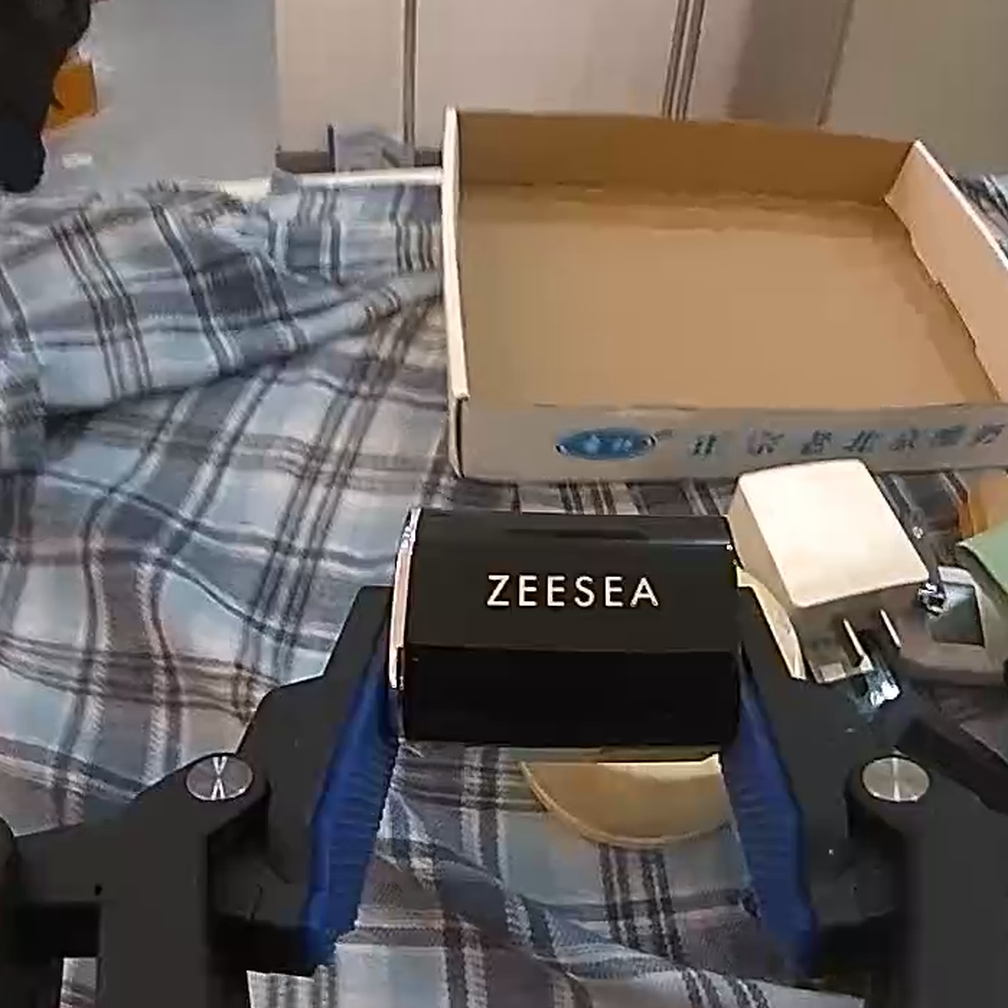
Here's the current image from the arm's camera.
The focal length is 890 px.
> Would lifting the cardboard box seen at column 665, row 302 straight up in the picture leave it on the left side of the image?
no
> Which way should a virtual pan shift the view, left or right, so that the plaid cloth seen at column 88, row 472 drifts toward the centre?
left
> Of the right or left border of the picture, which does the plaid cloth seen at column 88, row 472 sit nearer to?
left
